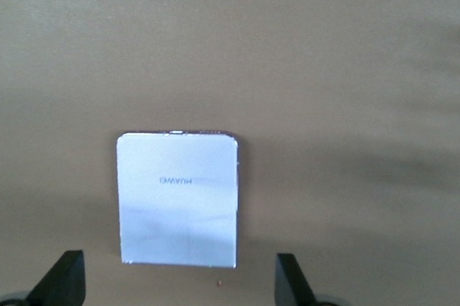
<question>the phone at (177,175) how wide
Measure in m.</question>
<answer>0.074</answer>
